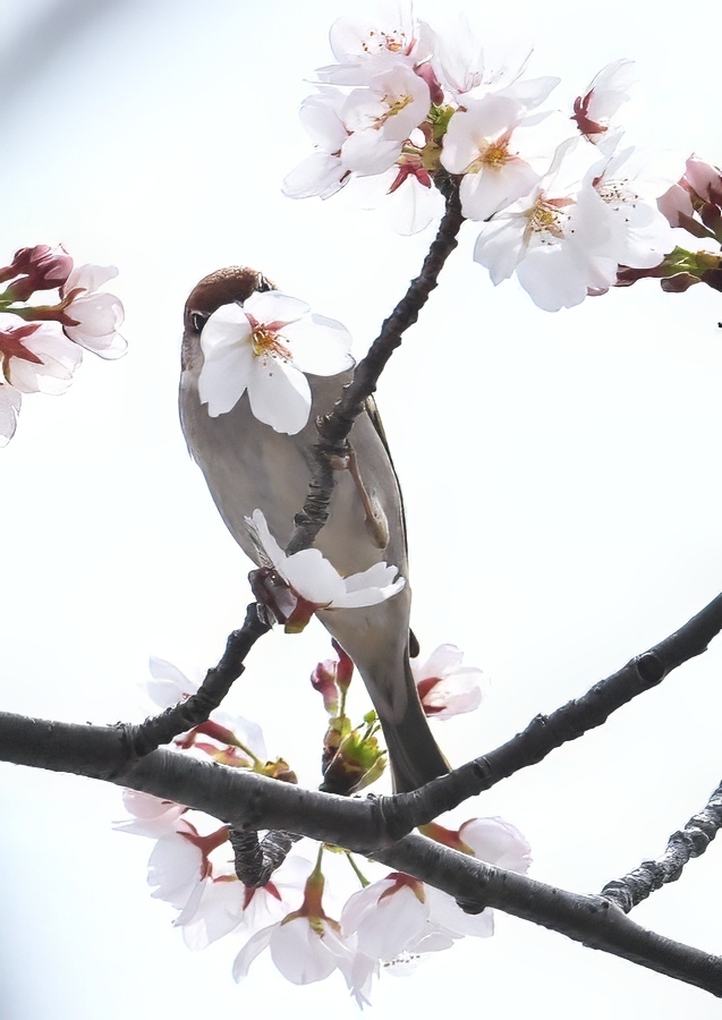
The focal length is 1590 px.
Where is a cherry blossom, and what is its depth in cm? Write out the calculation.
Pixel: (553, 235)
Edges: (531, 296), (589, 146)
Apparent size = √((589 − 531)² + (296 − 146)²) = 161 px
True size ≈ 3.7 cm
Depth = focal length × true size ÷ apparent size = 1590 × 3.7 ÷ 161 = 36.5 cm
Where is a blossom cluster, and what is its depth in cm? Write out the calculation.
Pixel: (487, 154)
Edges: (317, 73), (671, 239)
Apparent size = √((671 − 317)² + (239 − 73)²) = 391 px
True size ≈ 8.9 cm
Depth = focal length × true size ÷ apparent size = 1590 × 8.9 ÷ 391 = 36.2 cm
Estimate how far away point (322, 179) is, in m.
0.377
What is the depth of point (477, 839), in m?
0.468
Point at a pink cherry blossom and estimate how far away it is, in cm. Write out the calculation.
Pixel: (269, 358)
Edges: (200, 375), (350, 338)
Apparent size = √((350 − 200)² + (375 − 338)²) = 154 px
True size ≈ 3.6 cm
Depth = focal length × true size ÷ apparent size = 1590 × 3.6 ÷ 154 = 37.2 cm
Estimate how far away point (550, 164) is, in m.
0.361
